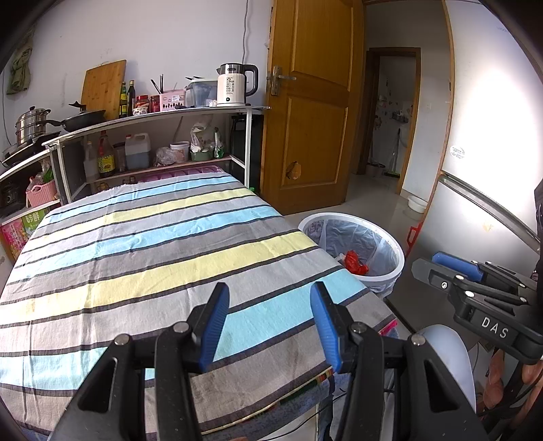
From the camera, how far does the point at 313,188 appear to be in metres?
1.490

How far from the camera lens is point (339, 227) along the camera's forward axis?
1.725 feet

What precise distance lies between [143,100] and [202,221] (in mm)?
1168

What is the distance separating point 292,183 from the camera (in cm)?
137.8

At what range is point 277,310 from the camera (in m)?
0.209

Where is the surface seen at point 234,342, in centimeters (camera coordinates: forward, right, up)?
(17.2, -3.1, -10.1)

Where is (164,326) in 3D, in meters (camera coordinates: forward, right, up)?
(0.175, -0.104, -0.094)

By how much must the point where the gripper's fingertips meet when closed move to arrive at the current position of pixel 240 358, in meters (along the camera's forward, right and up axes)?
(0.027, -0.024, -0.075)

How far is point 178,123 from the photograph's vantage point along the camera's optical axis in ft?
3.816

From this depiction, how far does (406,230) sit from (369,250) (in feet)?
4.372

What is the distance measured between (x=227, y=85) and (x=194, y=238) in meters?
0.877

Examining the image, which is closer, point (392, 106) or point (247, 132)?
point (247, 132)

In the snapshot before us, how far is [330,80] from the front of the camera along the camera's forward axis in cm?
107.0

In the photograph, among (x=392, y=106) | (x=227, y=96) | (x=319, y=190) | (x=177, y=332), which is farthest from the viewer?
(x=392, y=106)

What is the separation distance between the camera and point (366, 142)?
2.573 metres

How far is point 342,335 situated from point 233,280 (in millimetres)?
185

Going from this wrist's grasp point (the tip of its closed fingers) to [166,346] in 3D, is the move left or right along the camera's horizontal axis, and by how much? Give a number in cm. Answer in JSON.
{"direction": "left", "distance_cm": 3.7}

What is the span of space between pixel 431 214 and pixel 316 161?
947 mm

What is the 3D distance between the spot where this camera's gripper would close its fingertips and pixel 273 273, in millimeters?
128

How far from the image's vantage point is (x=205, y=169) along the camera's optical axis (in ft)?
4.147

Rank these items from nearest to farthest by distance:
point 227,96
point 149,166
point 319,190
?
point 227,96 < point 149,166 < point 319,190

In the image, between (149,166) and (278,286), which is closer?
(278,286)

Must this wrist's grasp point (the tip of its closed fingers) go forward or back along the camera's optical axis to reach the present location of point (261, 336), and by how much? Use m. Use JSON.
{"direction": "forward", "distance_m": 0.050}

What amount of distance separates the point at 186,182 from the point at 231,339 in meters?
0.446

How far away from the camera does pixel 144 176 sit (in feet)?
3.637

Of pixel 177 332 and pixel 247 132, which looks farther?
pixel 247 132

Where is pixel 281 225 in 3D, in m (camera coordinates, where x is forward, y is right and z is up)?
(0.361, 0.023, 0.013)
